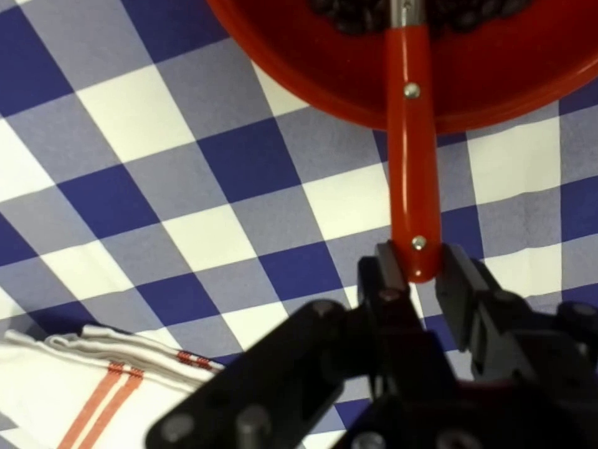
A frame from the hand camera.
From the camera's viewpoint, is pixel (462, 225) closer in than the spoon located at (413, 140)?
Answer: no
From the camera's viewpoint, is pixel (447, 40) closer in than pixel (416, 88)?
Answer: no
From the camera's viewpoint, is pixel (467, 44) closer in than pixel (143, 328)?
Answer: yes
